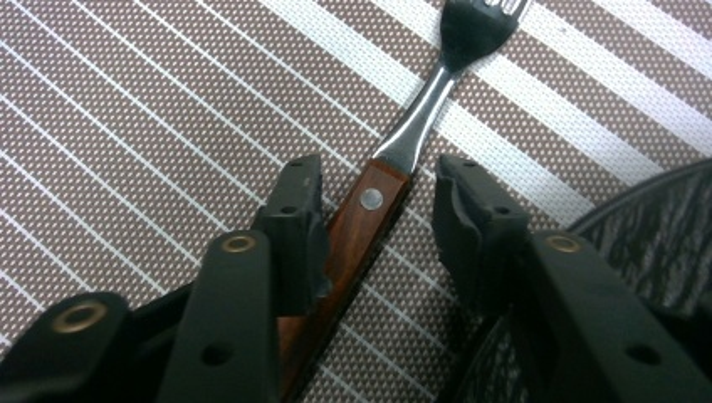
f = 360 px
Is pixel 513,257 farther from the camera than the fork at 395,180?
Answer:
Nope.
Distance of the striped mat at 150,108 relative to the fork at 395,180? Give it in centimetres. Roughly is fine. Tell me briefly.
Answer:
Approximately 8cm.
Looking at this photo, what's the depth of the striped mat at 150,108? Give it in centimetres. Roughly is fine. Tell me briefly.
Answer:
Approximately 11cm.
how about pixel 358,301, is it farther than 4cm from the camera
Answer:
Yep.
Compute the norm of the vector from pixel 501,94 to pixel 513,257. Give it in centimetres. Roughly is fine. Tell me briefly.
Answer:
Roughly 6cm.
From where this photo was taken, how far away is pixel 24,193? Give it in centimetres. Roughly is fine. Tell me briefly.
Answer:
Maybe 11cm.
For this image, determine the depth of pixel 501,94. Give it in centimetres. Roughly is fine. Tell me briefly.
Answer:
Roughly 11cm.
Could you estimate how far pixel 385,165 is from the camera? Give it in centimetres. Roughly is fine. Tell me briefly.
Answer:
About 11cm.
